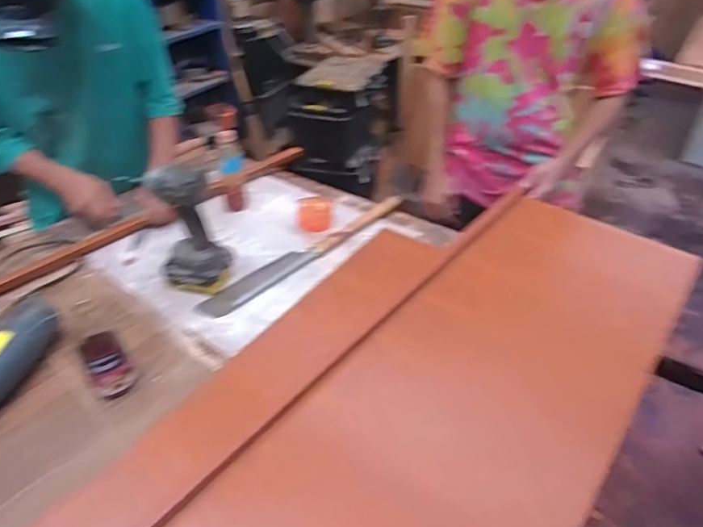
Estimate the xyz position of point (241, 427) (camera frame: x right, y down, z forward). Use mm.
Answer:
(-157, 232, 704)

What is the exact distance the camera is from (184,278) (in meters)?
0.905

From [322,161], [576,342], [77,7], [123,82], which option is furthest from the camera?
[322,161]

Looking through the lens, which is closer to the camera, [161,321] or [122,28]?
[161,321]

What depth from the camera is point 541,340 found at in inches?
31.04

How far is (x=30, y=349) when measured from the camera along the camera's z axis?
0.757 meters

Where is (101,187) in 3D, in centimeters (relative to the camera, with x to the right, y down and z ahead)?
(-55.9, -16.9, 106.8)

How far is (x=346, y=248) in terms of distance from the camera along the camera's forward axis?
1008 millimetres

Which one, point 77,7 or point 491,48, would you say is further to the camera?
point 491,48

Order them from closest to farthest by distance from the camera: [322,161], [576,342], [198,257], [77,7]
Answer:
[576,342]
[198,257]
[77,7]
[322,161]

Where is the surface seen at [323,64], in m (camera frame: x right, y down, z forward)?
(-0.151, -1.053, 2.539)

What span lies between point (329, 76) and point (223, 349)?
192.8 centimetres

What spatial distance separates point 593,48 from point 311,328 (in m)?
0.951

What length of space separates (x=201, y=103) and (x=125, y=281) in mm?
1711

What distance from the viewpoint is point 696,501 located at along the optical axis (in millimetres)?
1517

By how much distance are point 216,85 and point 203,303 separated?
1.816 metres

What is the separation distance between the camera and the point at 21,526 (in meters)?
0.610

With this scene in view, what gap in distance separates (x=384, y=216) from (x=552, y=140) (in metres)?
0.464

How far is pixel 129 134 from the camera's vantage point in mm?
1172

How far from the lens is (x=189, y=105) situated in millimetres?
2359

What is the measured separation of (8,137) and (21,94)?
3.96 inches

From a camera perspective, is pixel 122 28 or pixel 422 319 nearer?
pixel 422 319

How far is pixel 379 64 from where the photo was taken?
2514mm
